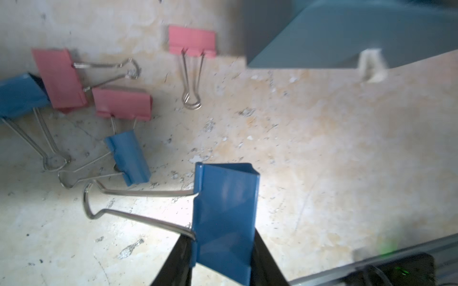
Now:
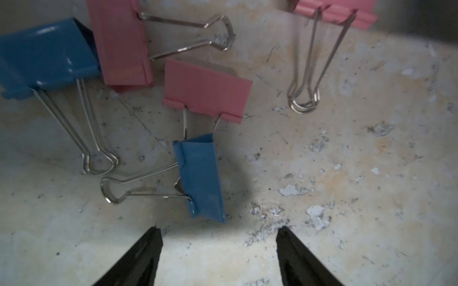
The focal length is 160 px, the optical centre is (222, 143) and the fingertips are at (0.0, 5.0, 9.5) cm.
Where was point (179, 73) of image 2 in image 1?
[103, 95]
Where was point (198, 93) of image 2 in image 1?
[118, 106]
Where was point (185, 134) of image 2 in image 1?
[115, 132]
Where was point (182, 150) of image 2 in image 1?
[111, 140]
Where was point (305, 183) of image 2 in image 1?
[206, 152]
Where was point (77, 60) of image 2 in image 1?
[32, 96]
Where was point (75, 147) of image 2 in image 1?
[36, 154]
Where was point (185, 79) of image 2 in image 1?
[107, 98]
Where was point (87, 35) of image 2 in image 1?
[38, 81]
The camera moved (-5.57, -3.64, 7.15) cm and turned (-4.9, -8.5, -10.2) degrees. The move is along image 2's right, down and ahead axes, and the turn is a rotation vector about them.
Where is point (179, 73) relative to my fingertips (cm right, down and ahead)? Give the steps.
In image 1: (103, 95)
Lens distortion: small
Corrected for the turn = (103, 95) rotated by (4.9, 8.5, 10.2) degrees = (144, 67)
Shift in x = 144 - 179 = -35 px
Pixels from centre = 144 - 222 = -78 px
Depth = (focal length × move right - pixels from centre × move ahead) / shift = (160 × (-5.57) - (-78) × 7.15) / (-35) = (-891.2 - (-557.7)) / (-35) = -333.5 / (-35) = 9.5 cm
Right of the camera ≈ -2.6 cm
Down from the camera ≈ -3.9 cm
Offset = (right, down, depth) - fingertips = (-2.6, -3.9, 9.5) - (0.0, 5.0, 9.5) = (-2.6, -8.9, 0.0) cm
If I closed now, would that point be between the fingertips? no
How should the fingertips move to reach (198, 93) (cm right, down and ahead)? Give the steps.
In image 1: (118, 106)
Lens distortion: small
Corrected for the turn = (118, 106) rotated by (4.9, 8.5, 10.2) degrees = (155, 80)
Shift in x = 155 - 198 = -43 px
Pixels from centre = 155 - 222 = -67 px
Depth = (focal length × move right - pixels from centre × move ahead) / shift = (160 × (-5.57) - (-67) × 7.15) / (-43) = (-891.2 - (-479.05)) / (-43) = -412.15 / (-43) = 9.6 cm
Right of the camera ≈ -1.4 cm
Down from the camera ≈ -2.8 cm
Offset = (right, down, depth) - fingertips = (-1.4, -2.8, 9.6) - (0.0, 5.0, 9.5) = (-1.4, -7.8, 0.1) cm
If I closed now, would that point be between the fingertips? no
